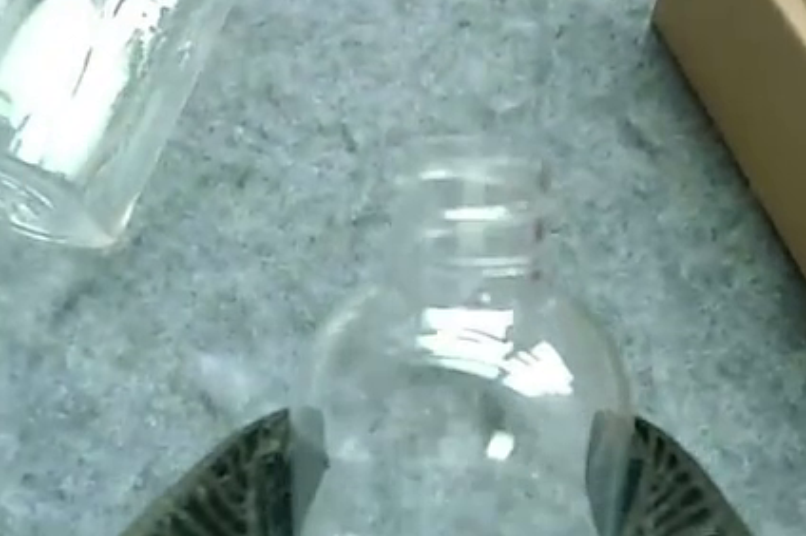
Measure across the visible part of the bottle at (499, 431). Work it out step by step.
Real size ~ 4.4 cm
Endpoints: (295, 431), (632, 431)
Size in pixels = 632 - 295 = 337 px
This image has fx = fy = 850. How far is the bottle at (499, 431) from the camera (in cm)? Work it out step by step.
Depth = focal length * real size / size in pixels = 850 * 4.4 / 337 = 11.1 cm
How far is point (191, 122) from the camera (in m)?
0.189
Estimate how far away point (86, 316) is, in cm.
17.1
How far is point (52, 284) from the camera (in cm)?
17.3
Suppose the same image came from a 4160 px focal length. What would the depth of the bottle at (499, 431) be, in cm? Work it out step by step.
Depth = focal length * real size / size in pixels = 4160 * 4.4 / 337 = 54.3 cm
